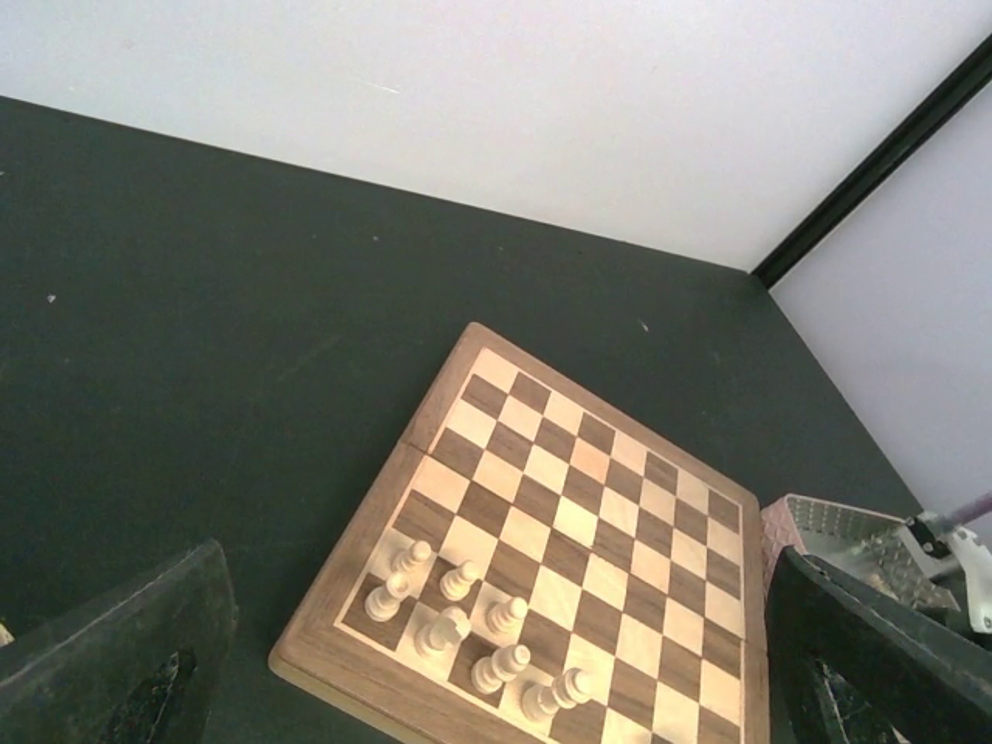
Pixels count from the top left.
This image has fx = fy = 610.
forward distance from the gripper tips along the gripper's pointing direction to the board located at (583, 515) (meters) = 0.259
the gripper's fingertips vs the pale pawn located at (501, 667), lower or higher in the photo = higher
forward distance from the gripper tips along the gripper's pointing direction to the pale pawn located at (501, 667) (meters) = 0.129
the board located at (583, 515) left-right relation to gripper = right
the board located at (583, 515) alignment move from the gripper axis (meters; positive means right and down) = [0.053, 0.191]
